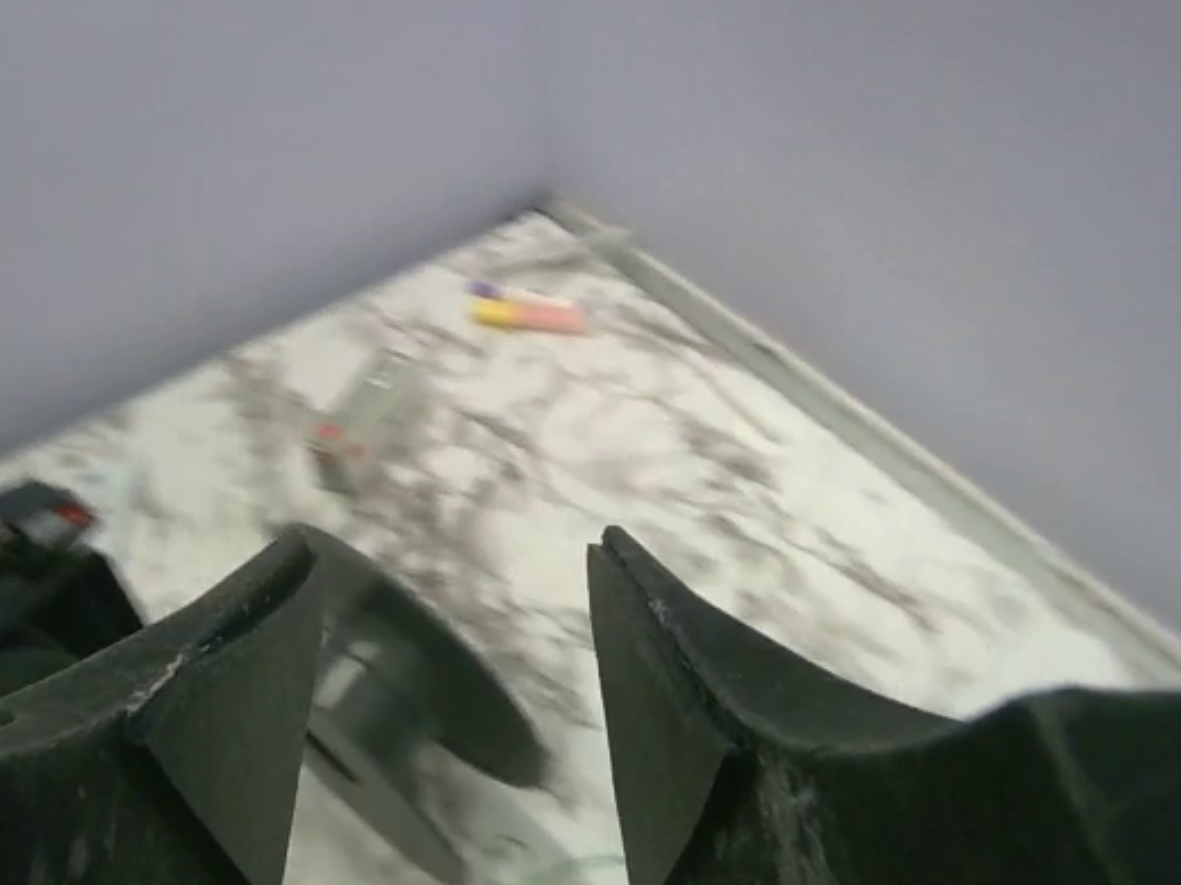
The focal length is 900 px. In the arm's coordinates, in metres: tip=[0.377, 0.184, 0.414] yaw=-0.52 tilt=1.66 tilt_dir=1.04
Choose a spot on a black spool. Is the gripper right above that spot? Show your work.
Black spool: at (401, 688)
Going straight down, the gripper lands: below the image
Error right in the image ≈ -0.073 m
Error up in the image ≈ 0.136 m
Image right, in the arm's axes = (cos(yaw), sin(yaw)) = (cos(-0.52), sin(-0.52)) = (0.868, -0.497)
Image up, in the arm's axes = (-sin(yaw), cos(yaw)) = (0.497, 0.868)
Move = error right × image right + error up × image up = -0.073 × (0.868, -0.497) + 0.136 × (0.497, 0.868) = (0.004, 0.154) m
New position = tip + move = (0.377, 0.184) + (0.004, 0.154) = (0.381, 0.338) m
Length of the move = √(0.004² + 0.154²) = 0.154 m
Lined up (within 0.02 m)? 0.154 ≥ 0.02, so no
